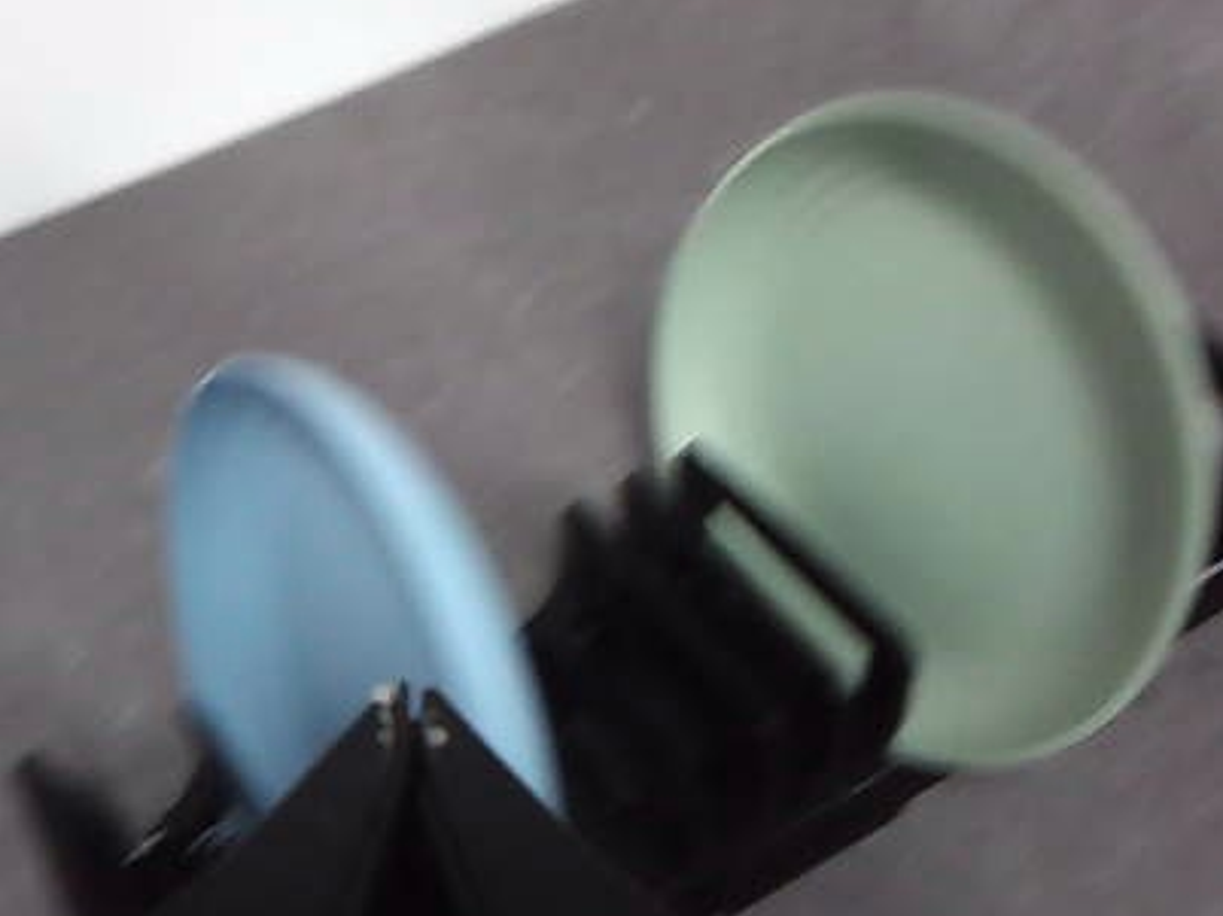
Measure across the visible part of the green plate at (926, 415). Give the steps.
Actual size ≈ 19.9 cm
Edge pixels: (748, 151), (1159, 668)
Apparent size = √((1159 − 748)² + (668 − 151)²) = 660 px
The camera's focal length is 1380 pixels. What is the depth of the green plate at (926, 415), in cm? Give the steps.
Distance from the camera = focal length × actual size ÷ apparent size = 1380 × 19.9 ÷ 660 = 41.6 cm
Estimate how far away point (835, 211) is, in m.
0.452
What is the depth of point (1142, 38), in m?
0.715
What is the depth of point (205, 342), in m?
0.668
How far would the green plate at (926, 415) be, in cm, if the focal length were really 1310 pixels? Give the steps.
Distance from the camera = focal length × actual size ÷ apparent size = 1310 × 19.9 ÷ 660 = 39.5 cm
